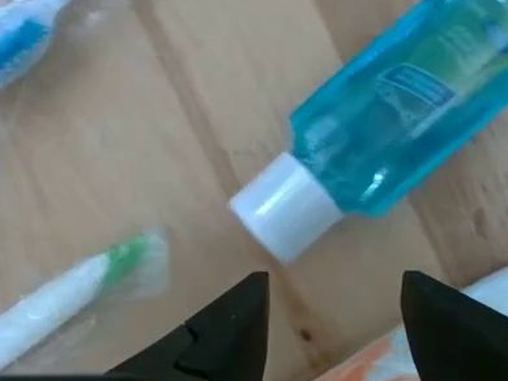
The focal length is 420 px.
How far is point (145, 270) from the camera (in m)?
0.119
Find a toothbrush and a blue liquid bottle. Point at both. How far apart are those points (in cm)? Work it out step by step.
Toothbrush: at (5, 46), depth ≈ 10.3 cm
Blue liquid bottle: at (423, 89), depth ≈ 10.2 cm
Gap across the image ≈ 10.3 cm
Depth gap = 10.3 - 10.2 = 0.1 cm
Straight-line distance = √(gap across the image² + depth gap²) = √(10.3² + 0.1²) = 10.3 cm
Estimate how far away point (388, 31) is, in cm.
10.6
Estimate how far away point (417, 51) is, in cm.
10.2
